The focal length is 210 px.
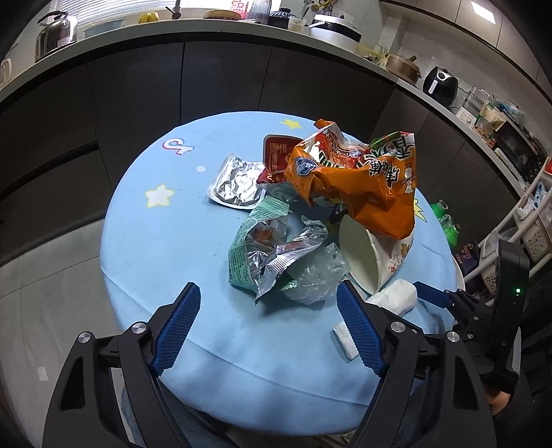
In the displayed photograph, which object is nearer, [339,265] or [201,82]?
[339,265]

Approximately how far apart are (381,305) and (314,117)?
1.078 meters

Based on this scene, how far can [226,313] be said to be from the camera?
0.166 metres

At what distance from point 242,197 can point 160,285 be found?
13.2 cm

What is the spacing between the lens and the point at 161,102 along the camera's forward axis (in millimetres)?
568

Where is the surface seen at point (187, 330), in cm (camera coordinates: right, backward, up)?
(-4.4, -9.7, -5.2)

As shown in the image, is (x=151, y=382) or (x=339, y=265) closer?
(x=151, y=382)

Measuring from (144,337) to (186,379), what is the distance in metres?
0.092

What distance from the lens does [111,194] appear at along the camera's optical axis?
720 millimetres

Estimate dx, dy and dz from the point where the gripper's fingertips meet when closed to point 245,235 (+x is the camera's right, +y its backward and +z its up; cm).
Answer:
(-2.0, -3.2, 3.1)

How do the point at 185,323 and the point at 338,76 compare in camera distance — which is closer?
the point at 185,323

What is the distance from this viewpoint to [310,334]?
0.556ft

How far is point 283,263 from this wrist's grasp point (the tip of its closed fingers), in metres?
0.022

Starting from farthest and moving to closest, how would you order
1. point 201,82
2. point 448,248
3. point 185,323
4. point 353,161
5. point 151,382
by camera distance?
point 201,82
point 448,248
point 353,161
point 185,323
point 151,382

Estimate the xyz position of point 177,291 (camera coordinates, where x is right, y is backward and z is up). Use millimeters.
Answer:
(-82, -167, -52)

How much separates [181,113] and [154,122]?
0.108 metres

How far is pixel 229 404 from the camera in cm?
11.8

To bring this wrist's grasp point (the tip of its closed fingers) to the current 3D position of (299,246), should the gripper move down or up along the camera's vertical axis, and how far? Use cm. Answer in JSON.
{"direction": "up", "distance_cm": 2.4}

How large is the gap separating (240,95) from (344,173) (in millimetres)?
764

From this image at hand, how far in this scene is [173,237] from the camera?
0.650ft

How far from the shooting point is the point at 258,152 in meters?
0.322

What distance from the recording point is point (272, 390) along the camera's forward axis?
13.1 cm

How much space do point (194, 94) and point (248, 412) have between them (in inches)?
33.44

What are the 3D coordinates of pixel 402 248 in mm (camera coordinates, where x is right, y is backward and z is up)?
(150, -209, -20)

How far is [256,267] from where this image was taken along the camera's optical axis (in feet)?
0.513

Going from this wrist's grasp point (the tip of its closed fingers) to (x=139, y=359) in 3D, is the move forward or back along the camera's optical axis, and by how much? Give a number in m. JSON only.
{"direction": "back", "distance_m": 0.077}

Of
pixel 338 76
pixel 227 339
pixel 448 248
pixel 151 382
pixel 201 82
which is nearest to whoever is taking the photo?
pixel 151 382
